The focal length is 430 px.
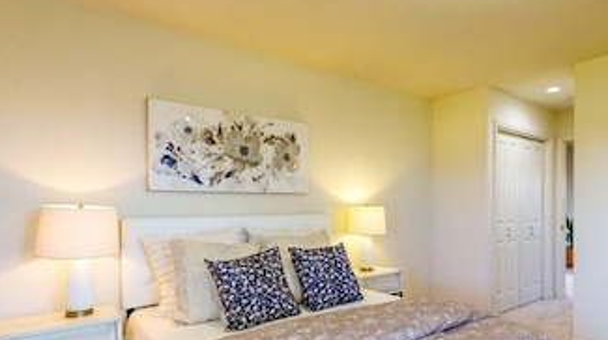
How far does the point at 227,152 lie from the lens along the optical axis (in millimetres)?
3288

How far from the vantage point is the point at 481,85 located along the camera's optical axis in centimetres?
399

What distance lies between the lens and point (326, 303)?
2.54 metres

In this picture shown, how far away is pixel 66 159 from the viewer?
280cm

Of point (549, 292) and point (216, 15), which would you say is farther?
point (549, 292)

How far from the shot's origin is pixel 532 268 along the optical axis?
4551 millimetres

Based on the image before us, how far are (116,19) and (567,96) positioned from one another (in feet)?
13.4

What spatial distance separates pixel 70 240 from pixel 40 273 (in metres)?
0.49

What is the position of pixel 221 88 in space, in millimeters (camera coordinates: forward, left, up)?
(3329, 538, 566)

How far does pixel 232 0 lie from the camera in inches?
106

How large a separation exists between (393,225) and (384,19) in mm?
2114

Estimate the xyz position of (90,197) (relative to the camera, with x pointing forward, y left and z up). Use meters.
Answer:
(2.84, 1.21, -0.18)

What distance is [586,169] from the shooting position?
122 inches

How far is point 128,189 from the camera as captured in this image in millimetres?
2958

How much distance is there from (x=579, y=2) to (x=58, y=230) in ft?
9.91

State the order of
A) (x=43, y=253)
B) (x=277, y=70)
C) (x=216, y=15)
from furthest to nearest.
(x=277, y=70)
(x=216, y=15)
(x=43, y=253)

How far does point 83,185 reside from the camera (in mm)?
2827

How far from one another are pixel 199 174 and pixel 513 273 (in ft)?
11.0

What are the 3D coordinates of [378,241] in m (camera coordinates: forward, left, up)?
(4.08, -0.76, -0.71)

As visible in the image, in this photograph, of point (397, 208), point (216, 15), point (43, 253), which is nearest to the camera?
point (43, 253)

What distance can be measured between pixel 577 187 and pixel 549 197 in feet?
5.83

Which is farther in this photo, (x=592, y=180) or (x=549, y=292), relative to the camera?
(x=549, y=292)

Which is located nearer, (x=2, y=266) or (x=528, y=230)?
(x=2, y=266)
